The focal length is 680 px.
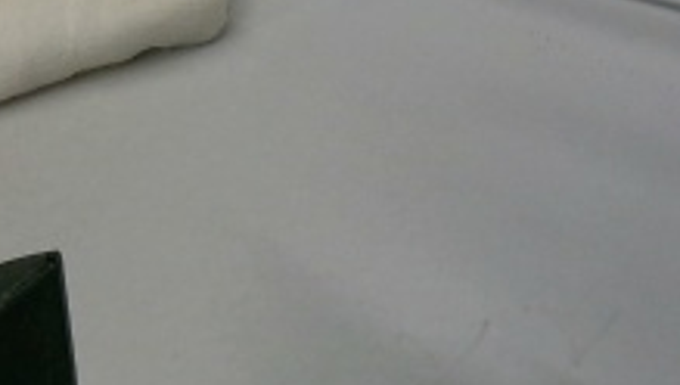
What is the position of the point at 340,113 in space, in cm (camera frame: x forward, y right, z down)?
(18.5, 0.0, -2.1)

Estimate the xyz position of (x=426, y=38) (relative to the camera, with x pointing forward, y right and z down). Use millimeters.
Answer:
(197, 25, -44)

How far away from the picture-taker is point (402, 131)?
0.581 feet

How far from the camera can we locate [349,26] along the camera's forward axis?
20.7cm

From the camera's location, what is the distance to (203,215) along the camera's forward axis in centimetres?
17.1

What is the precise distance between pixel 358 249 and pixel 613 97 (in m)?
0.07

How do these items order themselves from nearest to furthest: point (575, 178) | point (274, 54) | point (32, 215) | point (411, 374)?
point (411, 374), point (575, 178), point (32, 215), point (274, 54)

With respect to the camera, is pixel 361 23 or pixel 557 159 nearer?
pixel 557 159

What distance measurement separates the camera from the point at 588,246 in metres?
0.15

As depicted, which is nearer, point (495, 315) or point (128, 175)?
point (495, 315)

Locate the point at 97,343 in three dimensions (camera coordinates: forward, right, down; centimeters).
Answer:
(15.3, -5.6, 3.5)

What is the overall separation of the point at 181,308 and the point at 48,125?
0.281ft

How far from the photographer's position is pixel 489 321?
0.458 ft

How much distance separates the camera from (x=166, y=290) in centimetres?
15.9

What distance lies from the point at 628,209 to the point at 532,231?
0.02 m

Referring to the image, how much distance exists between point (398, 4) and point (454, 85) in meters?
0.04

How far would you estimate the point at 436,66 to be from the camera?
18.9 centimetres

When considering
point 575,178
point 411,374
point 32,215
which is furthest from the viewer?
point 32,215

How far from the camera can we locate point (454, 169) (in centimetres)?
16.6

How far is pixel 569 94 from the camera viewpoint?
6.87 inches

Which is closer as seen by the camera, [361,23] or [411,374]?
[411,374]

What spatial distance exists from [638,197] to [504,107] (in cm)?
4.1

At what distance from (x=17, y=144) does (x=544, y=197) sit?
0.498 feet
